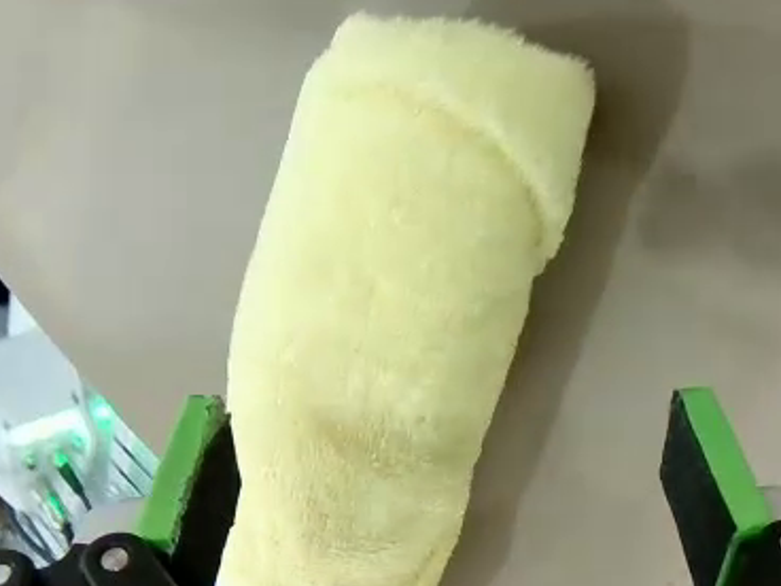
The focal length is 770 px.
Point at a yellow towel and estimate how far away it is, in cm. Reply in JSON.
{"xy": [419, 209], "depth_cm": 18.5}
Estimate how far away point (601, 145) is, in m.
0.221
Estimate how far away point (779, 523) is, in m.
0.100
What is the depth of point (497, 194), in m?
0.186
